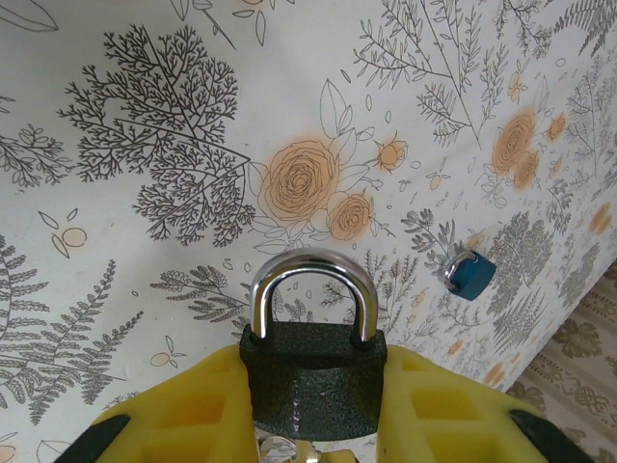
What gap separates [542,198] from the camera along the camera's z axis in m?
0.328

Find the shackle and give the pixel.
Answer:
(313, 275)

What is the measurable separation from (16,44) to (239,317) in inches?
5.33

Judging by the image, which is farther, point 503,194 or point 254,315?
point 503,194

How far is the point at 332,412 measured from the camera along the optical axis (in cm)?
8.5

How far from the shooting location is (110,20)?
10.5 centimetres

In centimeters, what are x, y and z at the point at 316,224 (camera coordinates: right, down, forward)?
(0.2, -0.4, 18.8)

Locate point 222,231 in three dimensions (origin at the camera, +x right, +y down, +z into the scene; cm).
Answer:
(-3.8, 0.0, 15.9)

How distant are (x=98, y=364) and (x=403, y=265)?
7.13 inches

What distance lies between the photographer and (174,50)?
0.118 m

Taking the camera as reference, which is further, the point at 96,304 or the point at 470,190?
the point at 470,190

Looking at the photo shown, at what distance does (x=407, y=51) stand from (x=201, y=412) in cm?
16.5

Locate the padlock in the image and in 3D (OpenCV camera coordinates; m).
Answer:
(313, 371), at (0.000, 0.030, 0.080)

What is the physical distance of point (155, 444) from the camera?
0.194 ft

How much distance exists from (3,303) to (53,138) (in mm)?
59

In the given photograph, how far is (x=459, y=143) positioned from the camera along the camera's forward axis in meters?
0.223

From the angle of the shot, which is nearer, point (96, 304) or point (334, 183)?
point (96, 304)

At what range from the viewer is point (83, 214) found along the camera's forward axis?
4.92 inches

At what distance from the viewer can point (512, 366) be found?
543 millimetres
